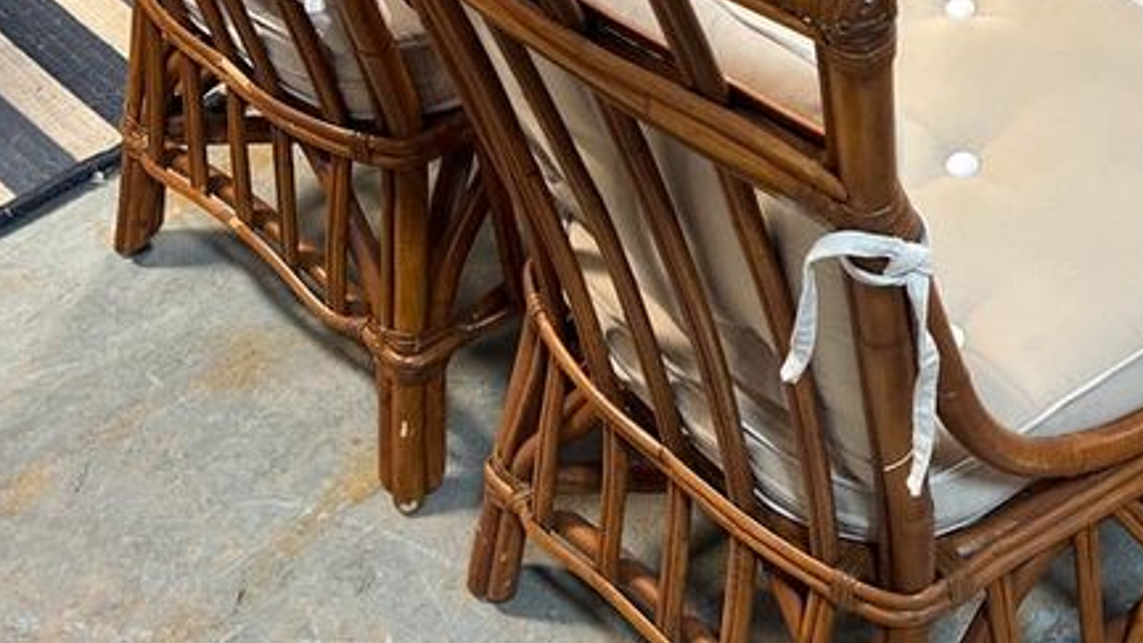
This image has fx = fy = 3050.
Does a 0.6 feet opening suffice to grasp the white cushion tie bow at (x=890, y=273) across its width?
yes
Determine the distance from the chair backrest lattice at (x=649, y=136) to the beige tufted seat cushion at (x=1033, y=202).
1.1 feet
